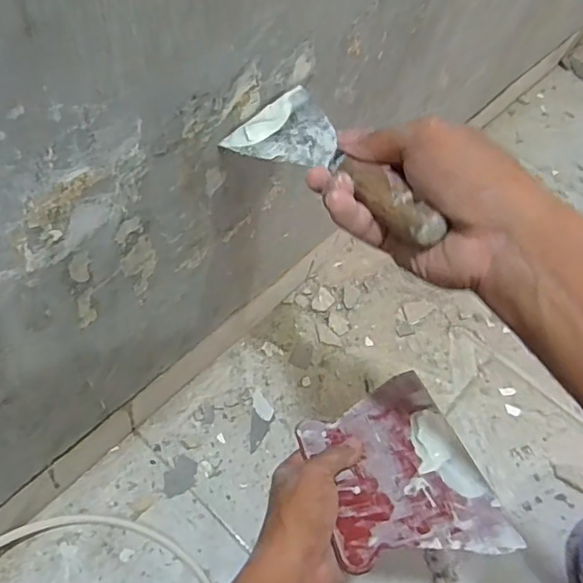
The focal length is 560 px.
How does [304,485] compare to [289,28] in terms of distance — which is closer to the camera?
[289,28]

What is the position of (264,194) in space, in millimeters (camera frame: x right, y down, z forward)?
(-25, -89, 500)

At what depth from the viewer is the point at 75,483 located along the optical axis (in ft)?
1.953

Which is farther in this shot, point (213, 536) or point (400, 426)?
point (213, 536)

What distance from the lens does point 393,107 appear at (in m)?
0.612

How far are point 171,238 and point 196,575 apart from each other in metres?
0.356

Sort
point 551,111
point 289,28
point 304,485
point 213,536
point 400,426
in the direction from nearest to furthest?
point 289,28 < point 304,485 < point 400,426 < point 213,536 < point 551,111

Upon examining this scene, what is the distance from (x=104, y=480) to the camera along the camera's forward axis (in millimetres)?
605

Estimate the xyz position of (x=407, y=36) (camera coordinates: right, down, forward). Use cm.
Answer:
(10.8, -24.2, 51.9)

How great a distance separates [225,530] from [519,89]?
95.6 centimetres

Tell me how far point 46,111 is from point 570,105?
114.3 cm

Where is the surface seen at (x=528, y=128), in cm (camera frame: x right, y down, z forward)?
(45.3, -31.7, 107.4)

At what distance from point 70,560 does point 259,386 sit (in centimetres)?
26.9

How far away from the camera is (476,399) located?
0.737 m

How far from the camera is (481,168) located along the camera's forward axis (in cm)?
26.9

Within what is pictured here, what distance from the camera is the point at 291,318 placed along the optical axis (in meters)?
0.753

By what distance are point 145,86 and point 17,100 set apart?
7.3 centimetres

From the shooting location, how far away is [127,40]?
0.862ft

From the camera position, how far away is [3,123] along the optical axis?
0.240 m

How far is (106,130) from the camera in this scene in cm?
29.1

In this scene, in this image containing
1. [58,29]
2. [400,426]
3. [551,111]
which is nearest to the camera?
[58,29]

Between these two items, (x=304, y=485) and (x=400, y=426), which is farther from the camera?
(x=400, y=426)

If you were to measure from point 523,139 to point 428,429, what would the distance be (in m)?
0.771
